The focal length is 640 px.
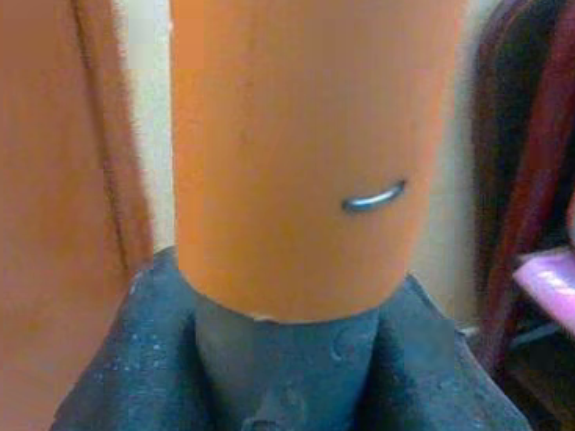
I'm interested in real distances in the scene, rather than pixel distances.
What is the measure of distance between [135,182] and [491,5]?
0.46 meters

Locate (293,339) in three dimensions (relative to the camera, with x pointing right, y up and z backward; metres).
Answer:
(0.001, -0.012, -0.062)

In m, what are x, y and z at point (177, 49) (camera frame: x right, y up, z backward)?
(-0.010, 0.016, -0.060)

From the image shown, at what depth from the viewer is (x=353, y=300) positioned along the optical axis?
0.06 metres

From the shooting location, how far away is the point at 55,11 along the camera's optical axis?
1.983 ft

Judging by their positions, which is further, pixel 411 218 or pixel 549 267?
pixel 549 267

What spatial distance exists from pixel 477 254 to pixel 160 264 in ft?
3.03

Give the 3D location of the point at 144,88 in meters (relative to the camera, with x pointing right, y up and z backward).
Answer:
(-0.154, 0.136, -0.683)

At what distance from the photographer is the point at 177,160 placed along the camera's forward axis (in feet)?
0.20

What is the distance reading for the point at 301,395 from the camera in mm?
66

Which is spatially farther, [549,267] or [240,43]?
[549,267]

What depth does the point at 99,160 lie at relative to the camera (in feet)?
2.30

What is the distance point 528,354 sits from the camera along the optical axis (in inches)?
36.42

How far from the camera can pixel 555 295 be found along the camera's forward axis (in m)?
0.78

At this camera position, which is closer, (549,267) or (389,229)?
(389,229)

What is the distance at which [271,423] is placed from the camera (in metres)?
0.07

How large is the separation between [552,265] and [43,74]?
627mm

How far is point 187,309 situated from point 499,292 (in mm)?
864

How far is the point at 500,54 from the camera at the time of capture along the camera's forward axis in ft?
2.51

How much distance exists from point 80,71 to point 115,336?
0.62 meters
